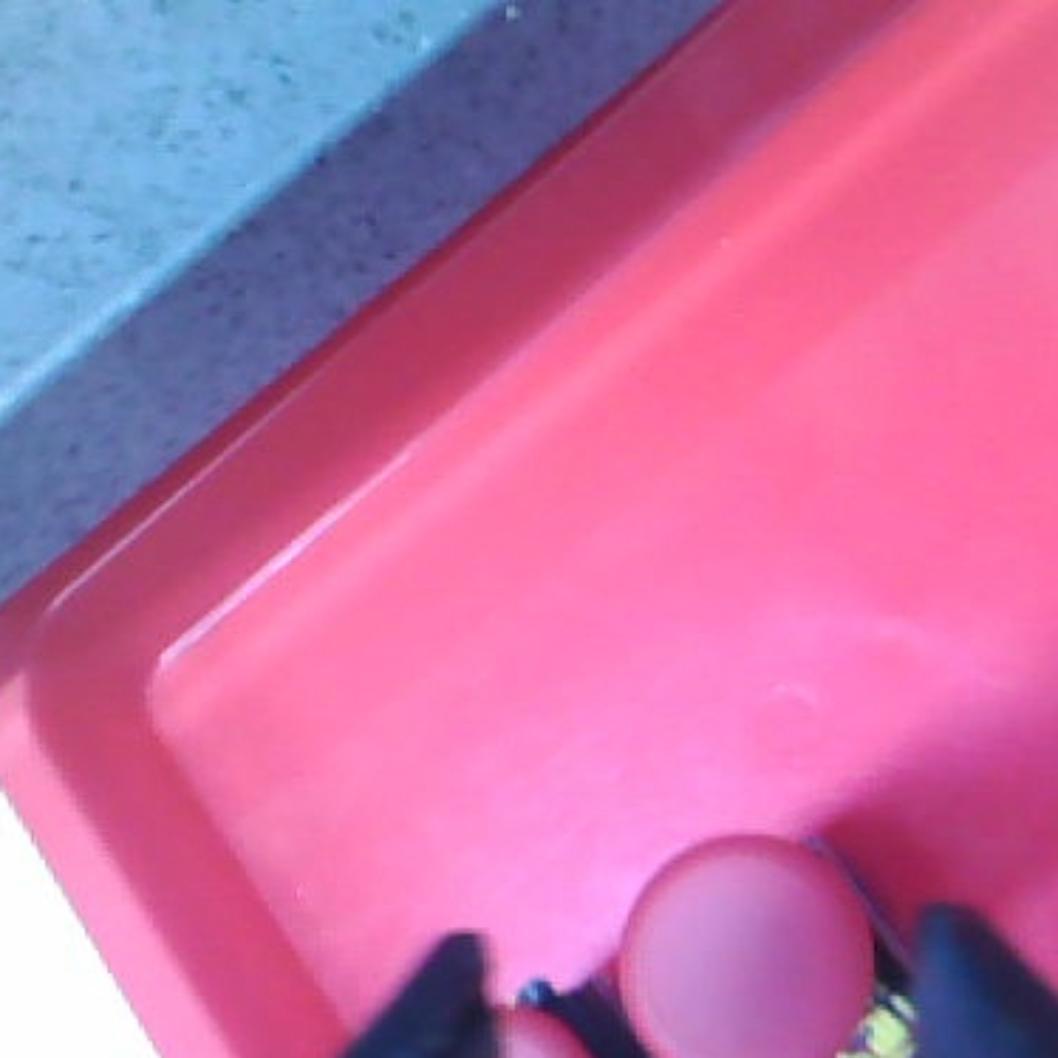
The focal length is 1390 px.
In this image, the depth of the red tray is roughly 28.7 cm.
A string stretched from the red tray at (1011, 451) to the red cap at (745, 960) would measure 13.3 cm.
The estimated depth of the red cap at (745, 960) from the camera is 20.3 cm.
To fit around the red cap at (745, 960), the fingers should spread 3.7 cm.
